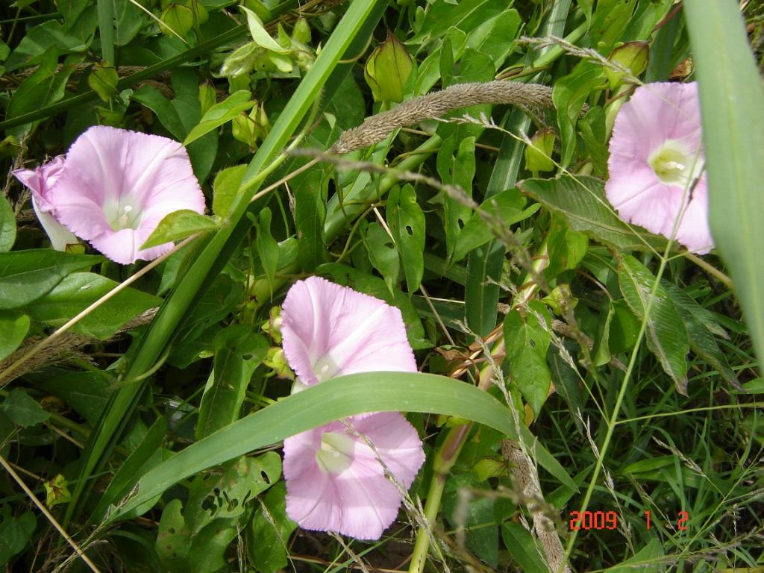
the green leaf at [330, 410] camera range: 13.3 inches
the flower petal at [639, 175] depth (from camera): 15.1 inches
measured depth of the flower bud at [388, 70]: 14.9 inches
